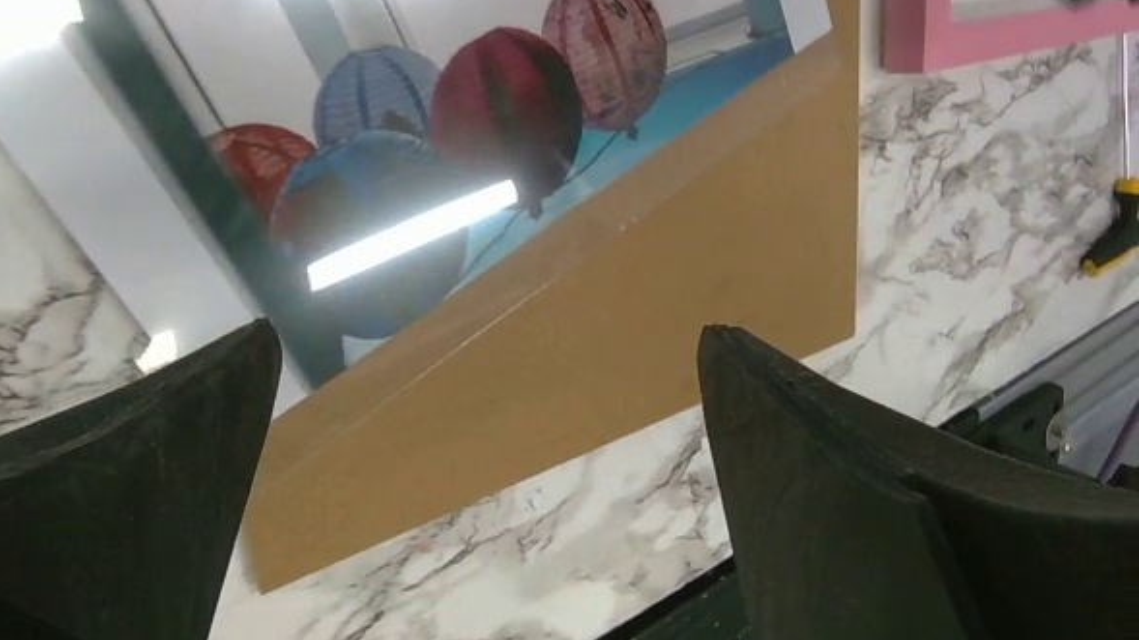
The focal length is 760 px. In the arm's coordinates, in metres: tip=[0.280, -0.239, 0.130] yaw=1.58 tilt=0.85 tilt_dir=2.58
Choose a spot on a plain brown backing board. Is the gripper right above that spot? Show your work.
Plain brown backing board: at (561, 352)
Spot straight below the gripper: (323, 253)
Offset right in the picture ≈ 0.093 m
Offset up in the picture ≈ -0.050 m
Picture right, in the arm's axes = (cos(yaw), sin(yaw)) = (cos(1.58), sin(1.58)) = (-0.009, 1.000)
Picture up, in the arm's axes = (-sin(yaw), cos(yaw)) = (-1.000, -0.009)
Move = offset right · picture right + offset up · picture up = 0.093 · (-0.009, 1.000) + (-0.050) · (-1.000, -0.009) = (0.049, 0.093) m
Goal = tip + move = (0.280, -0.239) + (0.049, 0.093) = (0.329, -0.146) m
Length of the move = √(0.049² + 0.093²) = 0.105 m
Lined up (within 0.02 m)? 0.105 ≥ 0.02, so no
